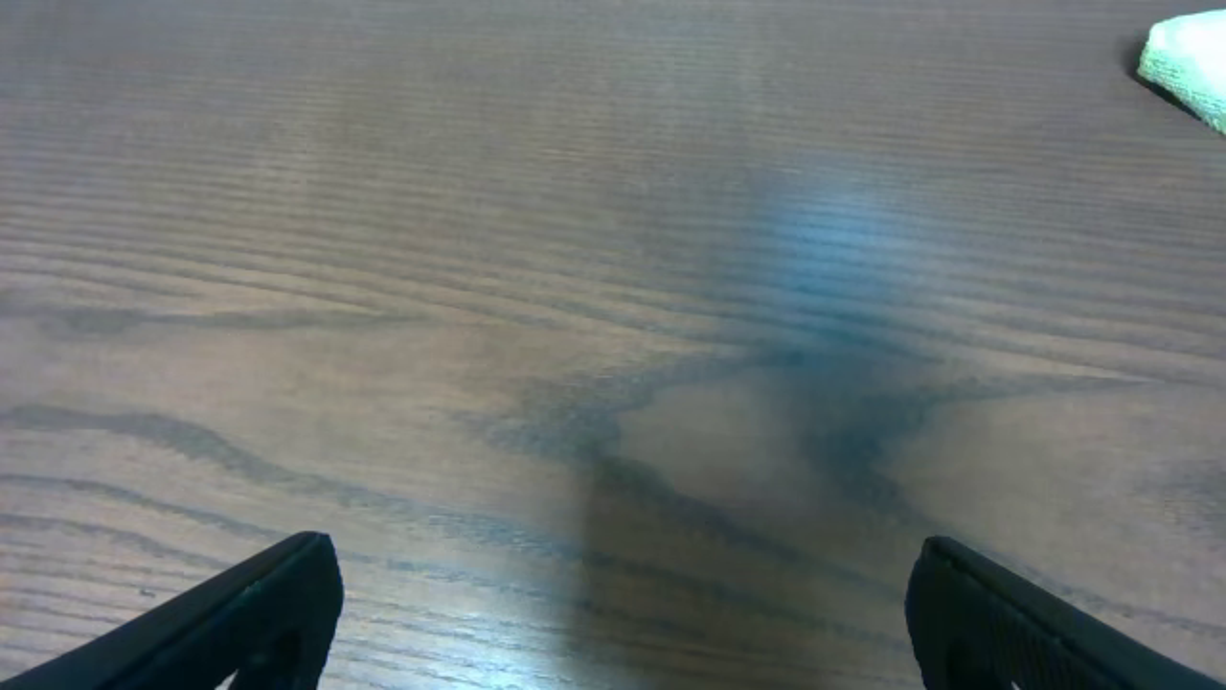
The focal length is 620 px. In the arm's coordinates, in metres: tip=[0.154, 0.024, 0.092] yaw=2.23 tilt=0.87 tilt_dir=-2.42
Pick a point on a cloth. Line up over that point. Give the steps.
Cloth: at (1184, 46)
Spot straight below the gripper: (638, 593)
Gap right in the picture: about 0.212 m
Gap up in the picture: about 0.197 m
Picture right, in the arm's axes = (cos(yaw), sin(yaw)) = (cos(2.23), sin(2.23)) = (-0.612, 0.790)
Picture up, in the arm's axes = (-sin(yaw), cos(yaw)) = (-0.790, -0.612)
Move = gap right * picture right + gap up * picture up = 0.212 * (-0.612, 0.790) + 0.197 * (-0.790, -0.612) = (-0.285, 0.047) m
New position = tip + move = (0.154, 0.024) + (-0.285, 0.047) = (-0.131, 0.071) m
Length of the move = sqrt((-0.285)^2 + 0.047^2) = 0.289 m
Already lined up (within 0.02 m)? 0.289 >= 0.02, so no
